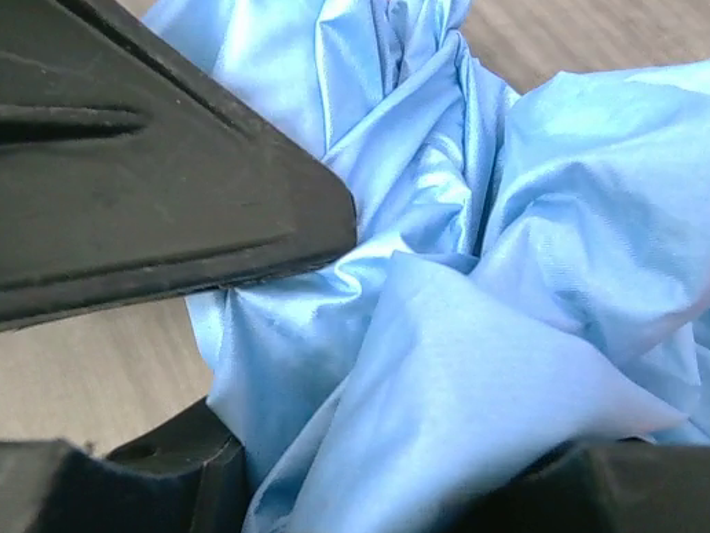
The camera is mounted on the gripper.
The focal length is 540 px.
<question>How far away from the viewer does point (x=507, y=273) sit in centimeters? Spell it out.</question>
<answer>seven centimetres</answer>
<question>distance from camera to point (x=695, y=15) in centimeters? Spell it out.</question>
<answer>fifteen centimetres</answer>
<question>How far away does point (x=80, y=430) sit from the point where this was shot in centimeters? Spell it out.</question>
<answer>nineteen centimetres</answer>
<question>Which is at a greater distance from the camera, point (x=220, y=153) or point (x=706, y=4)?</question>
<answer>point (x=706, y=4)</answer>
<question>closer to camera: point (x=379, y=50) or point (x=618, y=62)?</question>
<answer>point (x=379, y=50)</answer>
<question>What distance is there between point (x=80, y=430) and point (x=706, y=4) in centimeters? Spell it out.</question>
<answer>twenty-four centimetres</answer>
